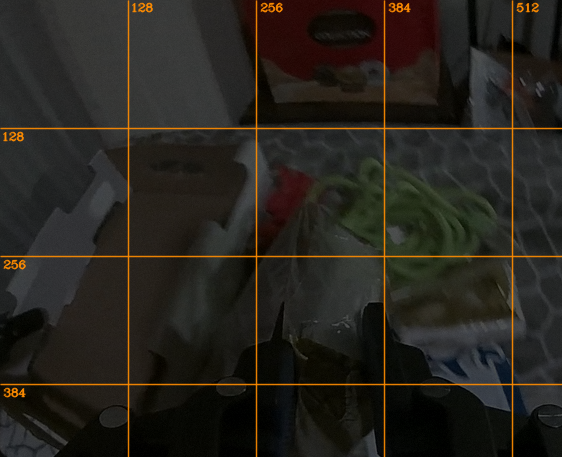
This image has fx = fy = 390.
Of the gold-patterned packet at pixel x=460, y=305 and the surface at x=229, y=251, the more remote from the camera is the surface at x=229, y=251.
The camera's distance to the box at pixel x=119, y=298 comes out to 31.2 centimeters.
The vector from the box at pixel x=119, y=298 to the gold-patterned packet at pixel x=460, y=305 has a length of 26.6 centimeters.
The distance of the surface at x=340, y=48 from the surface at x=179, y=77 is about 27.9 centimeters.
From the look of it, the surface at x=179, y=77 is 56.6 centimeters from the camera.
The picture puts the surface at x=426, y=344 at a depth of 20.8 centimeters.
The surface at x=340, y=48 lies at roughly 62.0 centimeters from the camera.
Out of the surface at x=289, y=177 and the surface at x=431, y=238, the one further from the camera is the surface at x=289, y=177.
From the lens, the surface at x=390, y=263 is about 23.9 centimeters away.
